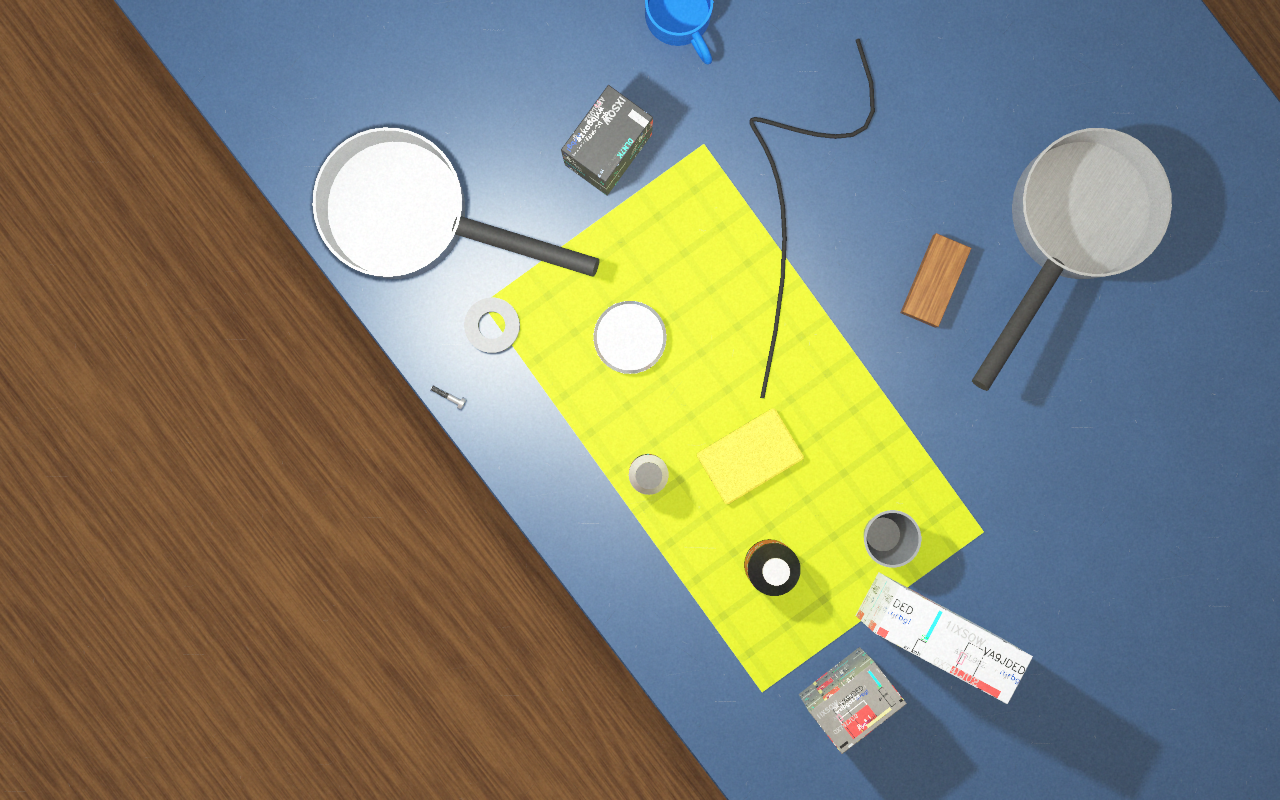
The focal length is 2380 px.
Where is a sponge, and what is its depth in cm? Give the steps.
Location: (749, 456)
Edge pixels: (710, 479), (788, 432)
Apparent size = sqrt((788 - 710)^2 + (479 - 432)^2) = 91 px
Actual size: about 10.6 cm
Depth = focal length * actual size / apparent size = 2380 * 10.6 / 91 = 277.2 cm
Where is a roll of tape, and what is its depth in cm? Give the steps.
Location: (479, 313)
Edge pixels: (464, 325), (519, 325)
Apparent size = 519 - 464 = 55 px
Actual size: about 6.4 cm
Depth = focal length * actual size / apparent size = 2380 * 6.4 / 55 = 276.9 cm
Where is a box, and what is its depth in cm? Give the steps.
Location: (607, 140)
Edge pixels: (581, 176), (634, 104)
Apparent size = sqrt((634 - 581)^2 + (176 - 104)^2) = 89 px
Actual size: about 10.4 cm
Depth = focal length * actual size / apparent size = 2380 * 10.4 / 89 = 278.1 cm
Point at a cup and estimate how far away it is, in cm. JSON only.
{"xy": [892, 538], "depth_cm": 279.5}
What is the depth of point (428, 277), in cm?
280.2
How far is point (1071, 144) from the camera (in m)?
2.801
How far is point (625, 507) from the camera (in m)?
2.800
